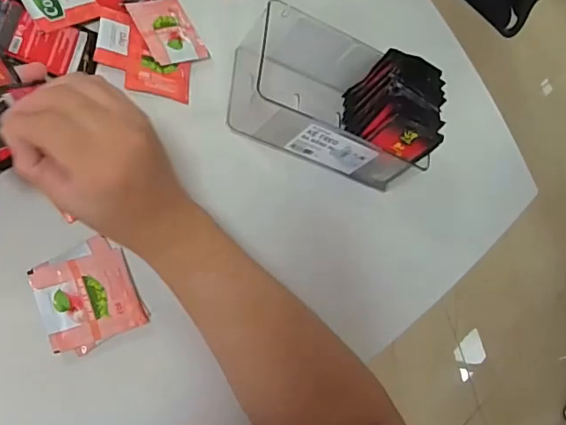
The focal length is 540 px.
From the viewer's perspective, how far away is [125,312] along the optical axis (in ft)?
1.263

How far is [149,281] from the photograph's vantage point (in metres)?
0.426

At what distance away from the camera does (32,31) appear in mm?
409

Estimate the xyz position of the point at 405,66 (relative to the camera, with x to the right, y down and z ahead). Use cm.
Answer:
(13.0, -13.7, 51.9)

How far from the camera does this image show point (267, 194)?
502mm

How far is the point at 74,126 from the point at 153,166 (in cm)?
5.7

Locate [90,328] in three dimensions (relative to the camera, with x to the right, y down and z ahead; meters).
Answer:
(-0.135, 0.086, 0.369)

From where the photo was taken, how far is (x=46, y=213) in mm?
377

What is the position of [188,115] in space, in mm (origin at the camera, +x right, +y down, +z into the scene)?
(-86, -89, 486)

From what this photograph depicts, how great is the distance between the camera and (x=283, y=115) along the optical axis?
519 mm

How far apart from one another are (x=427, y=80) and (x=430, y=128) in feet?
0.163

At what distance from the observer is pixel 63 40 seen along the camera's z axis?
1.403 feet

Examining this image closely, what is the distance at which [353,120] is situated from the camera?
565mm

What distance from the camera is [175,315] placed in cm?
41.5
